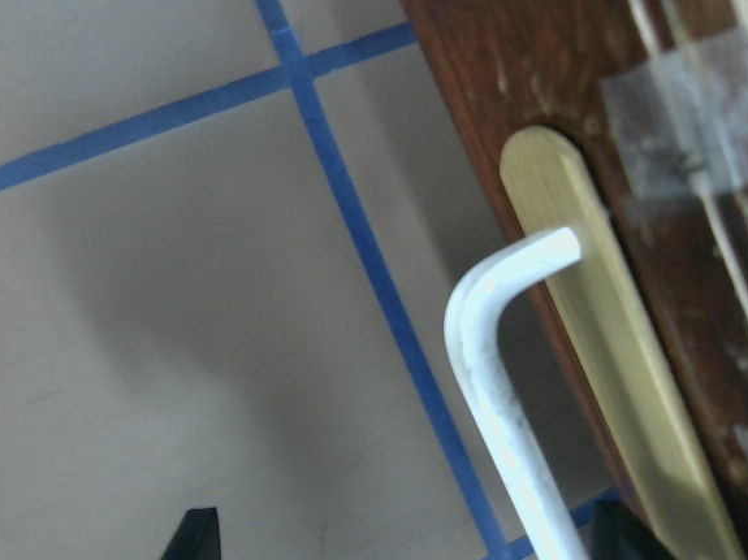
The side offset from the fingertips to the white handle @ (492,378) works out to 18 millimetres right.
